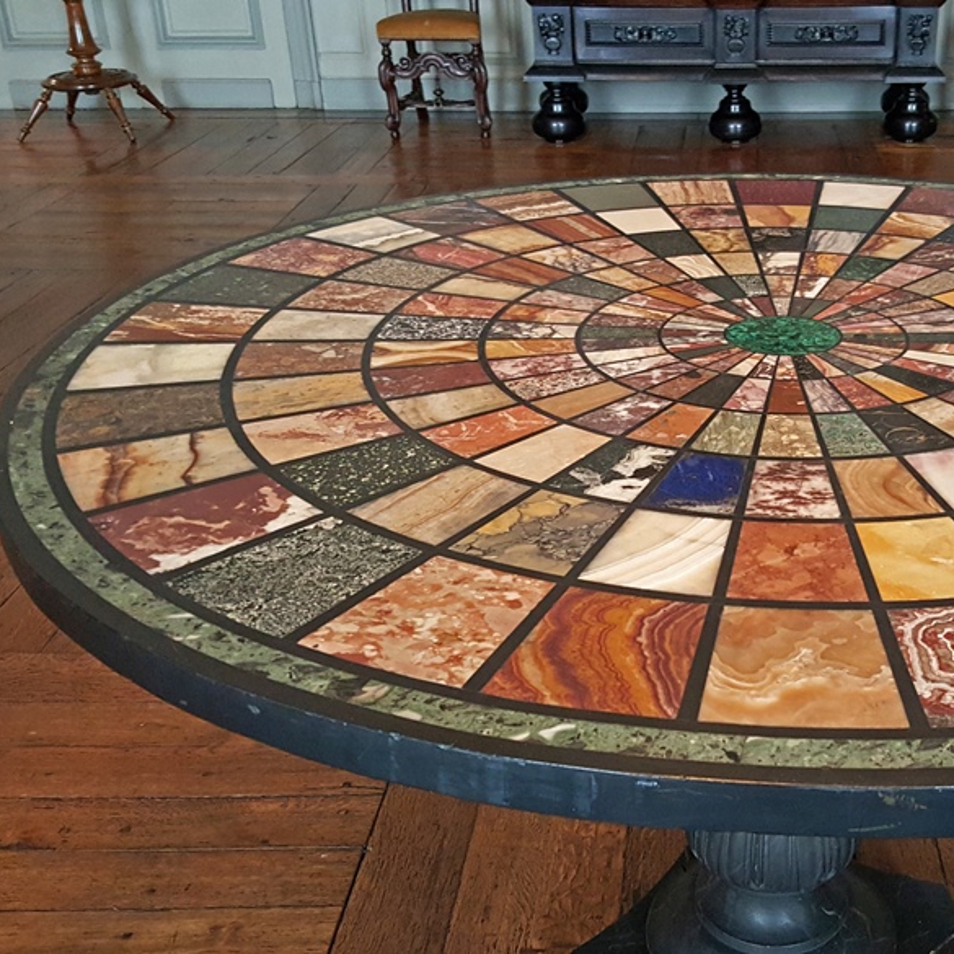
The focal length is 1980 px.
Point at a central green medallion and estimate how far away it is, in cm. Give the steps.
Position in the image: (783, 335)
Opposite edges: (726, 335), (840, 336)
Size in the image = √((840 - 726)² + (336 - 335)²) = 114 px
Physical size ≈ 9.4 cm
Distance from the camera = focal length × physical size / size in the image = 1980 × 9.4 / 114 = 163.3 cm
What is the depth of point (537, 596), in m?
1.200
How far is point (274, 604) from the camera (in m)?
1.191
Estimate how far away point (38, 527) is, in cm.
127.8
